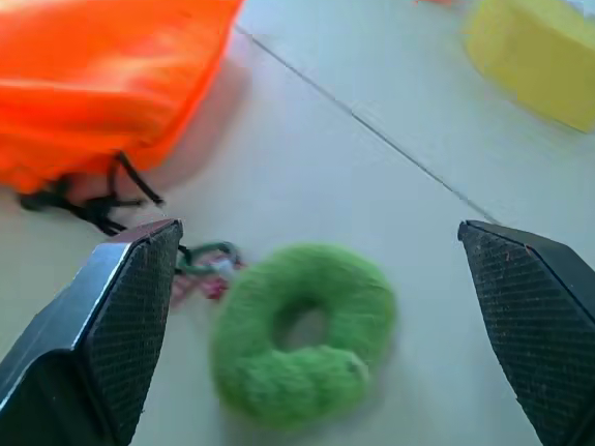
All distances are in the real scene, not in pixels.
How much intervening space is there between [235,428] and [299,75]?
20.7 cm

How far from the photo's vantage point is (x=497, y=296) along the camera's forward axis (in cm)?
8.8

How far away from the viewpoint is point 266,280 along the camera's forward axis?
0.14 m

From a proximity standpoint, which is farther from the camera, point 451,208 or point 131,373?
point 451,208

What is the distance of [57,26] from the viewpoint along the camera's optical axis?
0.571 ft

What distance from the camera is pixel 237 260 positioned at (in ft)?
0.52

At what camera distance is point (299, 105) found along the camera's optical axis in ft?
0.77

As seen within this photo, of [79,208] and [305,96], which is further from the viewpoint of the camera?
[305,96]

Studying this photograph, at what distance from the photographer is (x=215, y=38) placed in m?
0.22

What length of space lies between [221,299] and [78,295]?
3.39 inches

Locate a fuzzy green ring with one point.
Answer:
(301,330)

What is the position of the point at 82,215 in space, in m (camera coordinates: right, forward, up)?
(-0.085, 0.156, 0.003)

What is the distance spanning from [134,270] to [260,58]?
217 millimetres

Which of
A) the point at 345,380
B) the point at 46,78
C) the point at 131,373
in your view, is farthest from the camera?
the point at 46,78

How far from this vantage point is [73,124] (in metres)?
0.15

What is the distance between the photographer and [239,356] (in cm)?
11.8

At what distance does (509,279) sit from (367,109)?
7.18 inches

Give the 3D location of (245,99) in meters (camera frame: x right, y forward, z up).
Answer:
(-0.029, 0.227, 0.069)
